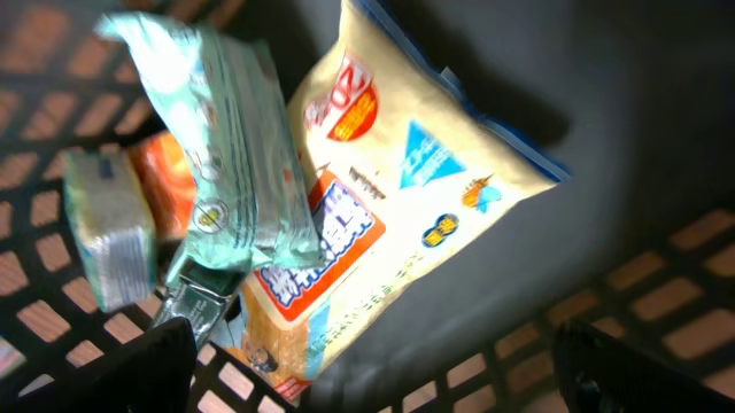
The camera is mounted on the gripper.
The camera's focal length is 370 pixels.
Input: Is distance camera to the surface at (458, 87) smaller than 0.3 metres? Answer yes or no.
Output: yes
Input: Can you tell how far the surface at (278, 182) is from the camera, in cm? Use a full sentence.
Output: The surface at (278, 182) sits 16.2 centimetres from the camera.
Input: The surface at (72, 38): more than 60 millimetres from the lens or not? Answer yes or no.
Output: yes
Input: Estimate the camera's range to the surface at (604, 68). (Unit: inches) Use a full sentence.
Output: The depth of the surface at (604, 68) is 7.3 inches.
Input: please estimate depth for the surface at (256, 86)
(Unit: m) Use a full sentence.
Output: The estimated depth of the surface at (256, 86) from the camera is 0.162 metres.
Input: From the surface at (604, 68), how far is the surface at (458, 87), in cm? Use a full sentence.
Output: The straight-line distance between the surface at (604, 68) and the surface at (458, 87) is 8.0 centimetres.
